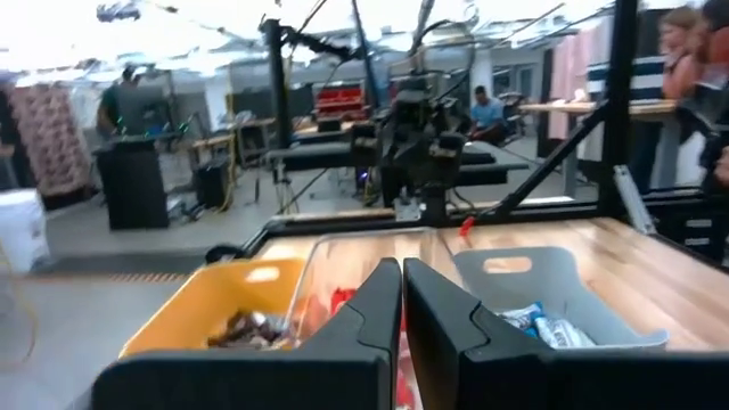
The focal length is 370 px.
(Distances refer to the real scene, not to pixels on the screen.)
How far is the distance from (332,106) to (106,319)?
2.858m

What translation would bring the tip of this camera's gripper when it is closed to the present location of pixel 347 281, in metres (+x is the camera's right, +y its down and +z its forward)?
(-0.041, 0.096, 0.467)

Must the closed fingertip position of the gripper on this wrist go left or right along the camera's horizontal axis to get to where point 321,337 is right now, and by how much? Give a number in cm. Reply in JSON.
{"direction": "left", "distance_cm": 1.8}

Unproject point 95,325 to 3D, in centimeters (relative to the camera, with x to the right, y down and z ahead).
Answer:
(-165.5, 71.0, 221.6)

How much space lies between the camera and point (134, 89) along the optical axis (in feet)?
13.753

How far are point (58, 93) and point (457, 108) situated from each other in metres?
5.939

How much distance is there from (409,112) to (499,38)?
3.791 m

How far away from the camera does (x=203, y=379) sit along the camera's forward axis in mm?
36

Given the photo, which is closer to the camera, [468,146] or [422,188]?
[422,188]

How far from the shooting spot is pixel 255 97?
4.527 metres

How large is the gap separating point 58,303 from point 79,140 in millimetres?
3339

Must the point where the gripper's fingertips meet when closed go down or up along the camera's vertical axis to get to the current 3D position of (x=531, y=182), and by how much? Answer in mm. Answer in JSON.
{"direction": "up", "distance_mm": 71}

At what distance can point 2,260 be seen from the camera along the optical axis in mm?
3060

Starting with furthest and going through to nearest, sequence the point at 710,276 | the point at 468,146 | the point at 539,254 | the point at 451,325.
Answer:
the point at 468,146 > the point at 710,276 > the point at 539,254 > the point at 451,325

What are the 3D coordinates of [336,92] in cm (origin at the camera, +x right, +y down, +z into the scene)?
(-34.3, -127.2, 406.5)

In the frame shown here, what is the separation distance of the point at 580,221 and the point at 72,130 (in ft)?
19.894

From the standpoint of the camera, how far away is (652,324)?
0.408 meters

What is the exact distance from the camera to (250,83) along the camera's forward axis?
4.478 m

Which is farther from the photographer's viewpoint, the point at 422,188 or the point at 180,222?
the point at 180,222

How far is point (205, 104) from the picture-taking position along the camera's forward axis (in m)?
4.526

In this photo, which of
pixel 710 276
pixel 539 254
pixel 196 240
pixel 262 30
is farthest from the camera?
pixel 196 240

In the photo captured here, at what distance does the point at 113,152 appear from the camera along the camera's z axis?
3.917 meters

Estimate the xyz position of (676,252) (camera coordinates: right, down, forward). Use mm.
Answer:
(486, 69, 575)

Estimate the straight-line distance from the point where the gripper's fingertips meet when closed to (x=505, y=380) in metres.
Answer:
0.066

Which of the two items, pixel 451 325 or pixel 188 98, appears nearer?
pixel 451 325

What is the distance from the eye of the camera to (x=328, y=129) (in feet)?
5.067

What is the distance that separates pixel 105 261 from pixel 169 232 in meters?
0.752
